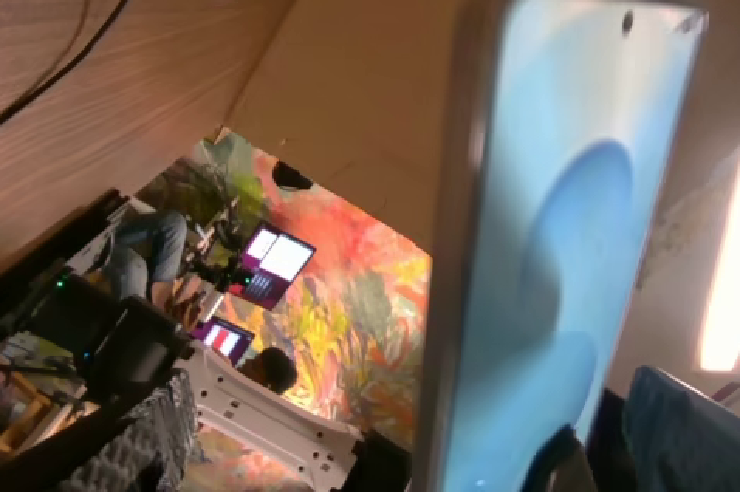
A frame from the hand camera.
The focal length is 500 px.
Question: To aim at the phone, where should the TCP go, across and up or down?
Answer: 2.7 cm to the right, 6.1 cm up

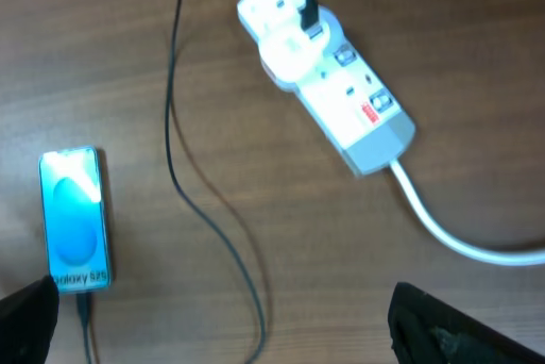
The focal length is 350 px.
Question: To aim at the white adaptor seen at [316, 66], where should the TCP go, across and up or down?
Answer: 7.8 cm to the right, 3.0 cm up

